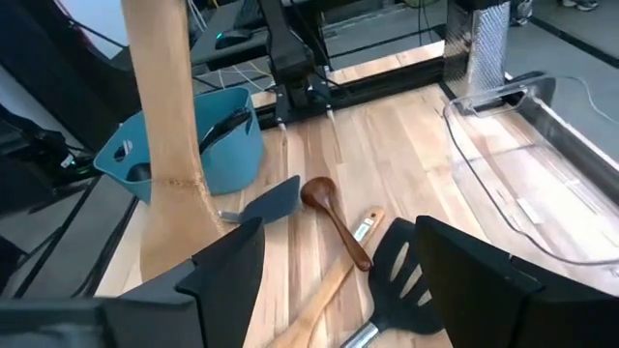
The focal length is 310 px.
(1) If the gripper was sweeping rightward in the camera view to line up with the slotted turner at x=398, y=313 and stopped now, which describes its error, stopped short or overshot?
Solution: stopped short
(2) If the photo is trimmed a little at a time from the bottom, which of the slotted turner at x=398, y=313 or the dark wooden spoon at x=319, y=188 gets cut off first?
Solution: the slotted turner
